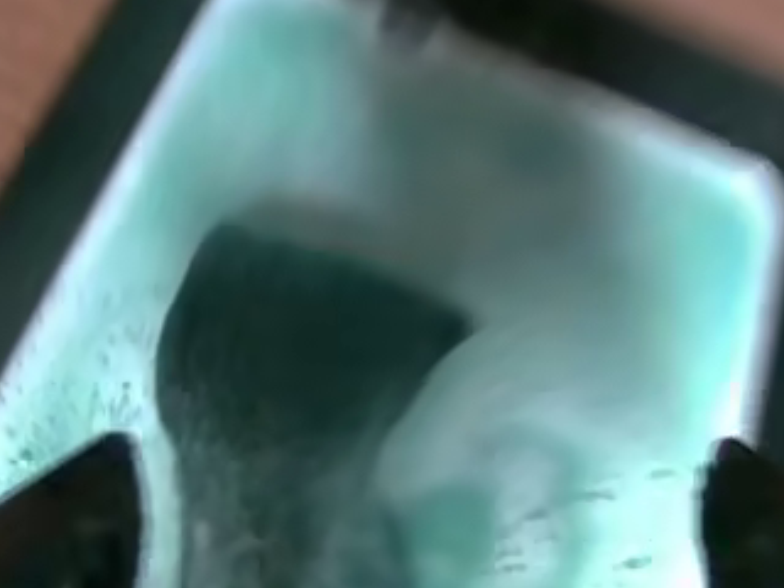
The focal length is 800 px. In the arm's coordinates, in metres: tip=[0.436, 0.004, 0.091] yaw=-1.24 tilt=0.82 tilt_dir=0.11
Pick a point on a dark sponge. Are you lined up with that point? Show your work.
Dark sponge: pixel (282, 371)
Going straight down, the gripper lands at: (319, 475)
Gap right in the picture ≈ -0.010 m
Gap up in the picture ≈ 0.023 m
Picture right, in the arm's axes = (cos(yaw), sin(yaw)) = (cos(-1.24), sin(-1.24)) = (0.325, -0.946)
Picture up, in the arm's axes = (-sin(yaw), cos(yaw)) = (0.946, 0.325)
Move = gap right * picture right + gap up * picture up = -0.010 * (0.325, -0.946) + 0.023 * (0.946, 0.325) = (0.019, 0.017) m
Target = tip + move = (0.436, 0.004) + (0.019, 0.017) = (0.455, 0.021) m
Length of the move = sqrt(0.019^2 + 0.017^2) = 0.025 m
Lined up (within 0.02 m)? 0.025 >= 0.02, so no
